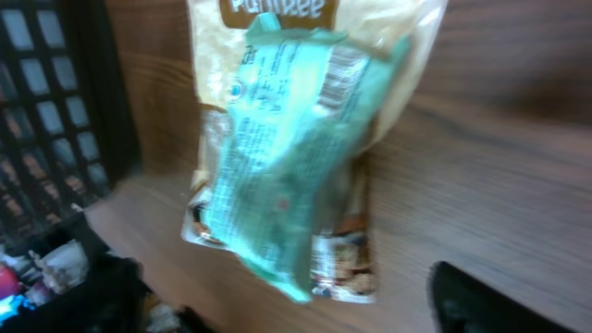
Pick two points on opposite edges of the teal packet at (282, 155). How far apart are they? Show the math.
Physical size: about 11.4 cm
Edges: (241, 260), (331, 31)
Size in pixels = sqrt((331 - 241)^2 + (260 - 31)^2) = 246 px
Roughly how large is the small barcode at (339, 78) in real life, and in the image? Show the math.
Physical size: about 2.6 cm
Edges: (327, 110), (352, 48)
Size in pixels = sqrt((352 - 327)^2 + (110 - 48)^2) = 67 px
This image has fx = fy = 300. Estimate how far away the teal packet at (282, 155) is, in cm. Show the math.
Depth = focal length * physical size / size in pixels = 300 * 11.4 / 246 = 13.9 cm
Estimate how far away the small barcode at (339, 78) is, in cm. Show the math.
Depth = focal length * physical size / size in pixels = 300 * 2.6 / 67 = 11.6 cm
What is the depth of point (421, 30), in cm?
12.4
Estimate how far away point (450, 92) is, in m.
0.128
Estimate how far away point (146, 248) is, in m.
0.480
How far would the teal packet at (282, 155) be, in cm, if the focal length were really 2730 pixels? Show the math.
Depth = focal length * physical size / size in pixels = 2730 * 11.4 / 246 = 126.5 cm
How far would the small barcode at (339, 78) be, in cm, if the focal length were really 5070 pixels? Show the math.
Depth = focal length * physical size / size in pixels = 5070 * 2.6 / 67 = 196.7 cm
